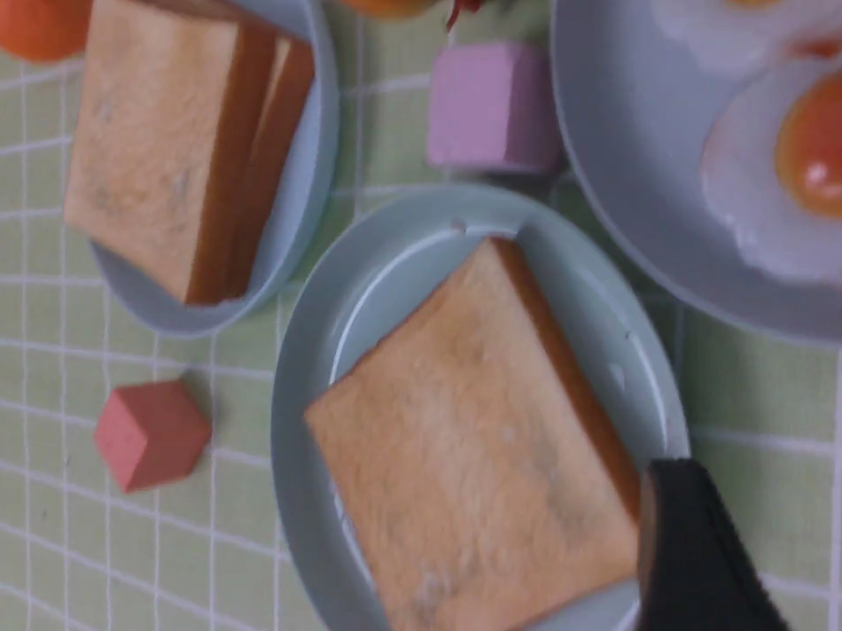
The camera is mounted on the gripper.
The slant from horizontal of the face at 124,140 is 1 degree.
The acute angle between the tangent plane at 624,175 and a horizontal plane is 35 degrees.
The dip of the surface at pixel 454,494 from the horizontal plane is 2 degrees.
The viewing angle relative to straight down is 40 degrees.
